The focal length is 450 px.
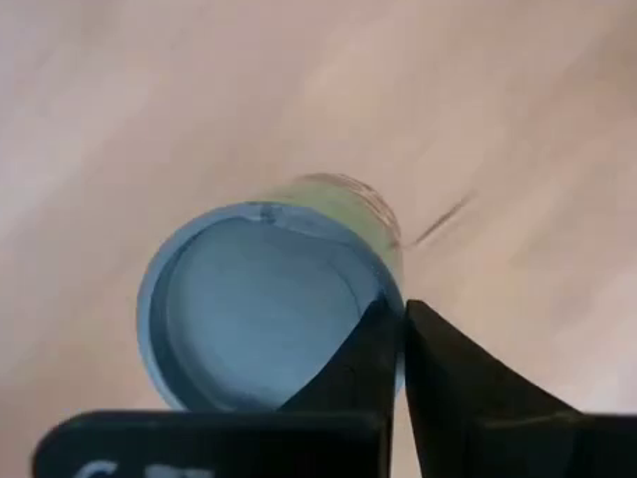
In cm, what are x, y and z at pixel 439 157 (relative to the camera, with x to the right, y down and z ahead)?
(6.3, -4.2, 23.0)

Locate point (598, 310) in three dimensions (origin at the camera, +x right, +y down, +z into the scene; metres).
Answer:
(0.155, 0.040, 0.237)

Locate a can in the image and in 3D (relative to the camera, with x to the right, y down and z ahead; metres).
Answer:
[268,303], at (-0.013, 0.017, 0.121)

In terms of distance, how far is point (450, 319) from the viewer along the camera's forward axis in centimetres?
22.9

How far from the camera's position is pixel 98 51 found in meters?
0.215

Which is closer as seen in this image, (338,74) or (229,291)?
(229,291)

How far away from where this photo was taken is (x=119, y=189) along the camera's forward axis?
0.704 feet

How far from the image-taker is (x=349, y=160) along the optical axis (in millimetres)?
225

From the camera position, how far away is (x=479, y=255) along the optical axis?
0.758 feet

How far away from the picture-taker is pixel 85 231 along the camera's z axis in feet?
0.699

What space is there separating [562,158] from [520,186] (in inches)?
1.18

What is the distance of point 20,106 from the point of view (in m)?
0.211

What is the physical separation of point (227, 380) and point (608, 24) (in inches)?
10.80

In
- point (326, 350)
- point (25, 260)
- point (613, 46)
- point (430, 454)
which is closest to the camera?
point (430, 454)

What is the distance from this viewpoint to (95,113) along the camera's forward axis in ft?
0.704

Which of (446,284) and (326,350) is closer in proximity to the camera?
(326,350)

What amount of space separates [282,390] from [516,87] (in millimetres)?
203

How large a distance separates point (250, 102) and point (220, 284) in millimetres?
127
